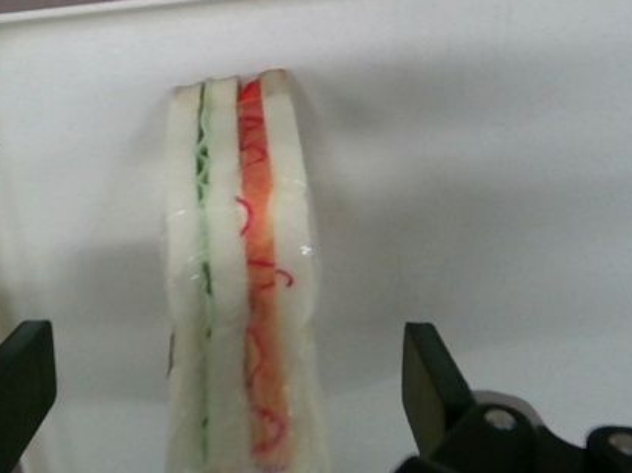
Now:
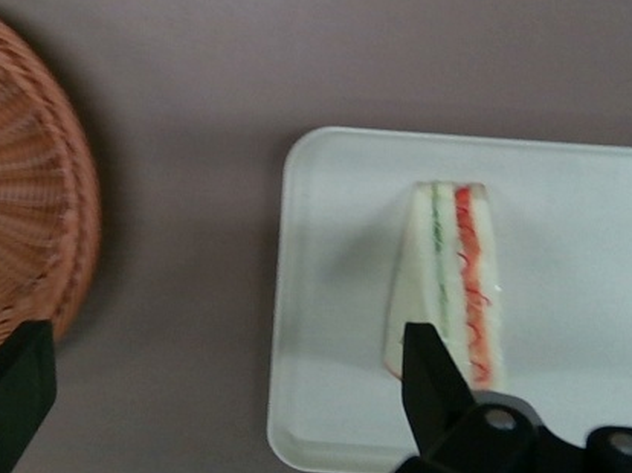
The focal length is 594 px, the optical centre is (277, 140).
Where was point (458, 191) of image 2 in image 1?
[243, 89]
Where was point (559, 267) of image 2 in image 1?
[445, 184]
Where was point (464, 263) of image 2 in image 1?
[246, 214]
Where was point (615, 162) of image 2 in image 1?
out of view
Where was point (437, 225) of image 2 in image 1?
[203, 154]
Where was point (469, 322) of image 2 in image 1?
[251, 332]
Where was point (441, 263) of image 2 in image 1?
[205, 220]
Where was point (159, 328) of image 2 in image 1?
out of view
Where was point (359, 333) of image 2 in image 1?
[148, 350]
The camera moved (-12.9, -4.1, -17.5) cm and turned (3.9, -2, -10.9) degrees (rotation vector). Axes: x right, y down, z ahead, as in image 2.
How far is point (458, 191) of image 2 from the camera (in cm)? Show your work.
Match in image 1: (243, 89)
Lens distortion: small
With the camera's turn undone = (243, 89) rotated by (-3.9, 2, 10.9) degrees = (270, 126)
Disparity in x = 270 - 458 = -188 px
Pixels from centre = 270 - 277 = -7 px
Depth = (focal length · move right - pixels from centre · move ahead) / disparity = (594 · (-12.9) - (-7) · (-17.5)) / (-188) = (-7662.6 - 122.5) / (-188) = -7785.1 / (-188) = 41.4 cm
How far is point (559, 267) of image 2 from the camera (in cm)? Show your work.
Match in image 1: (445, 184)
Lens distortion: small
With the camera's turn undone = (445, 184) rotated by (-3.9, 2, 10.9) degrees = (454, 259)
Disparity in x = 454 - 559 = -105 px
Pixels from centre = 454 - 277 = 177 px
Depth = (focal length · move right - pixels from centre · move ahead) / disparity = (594 · (-12.9) - 177 · (-17.5)) / (-105) = (-7662.6 - (-3097.5)) / (-105) = -4565.1 / (-105) = 43.5 cm
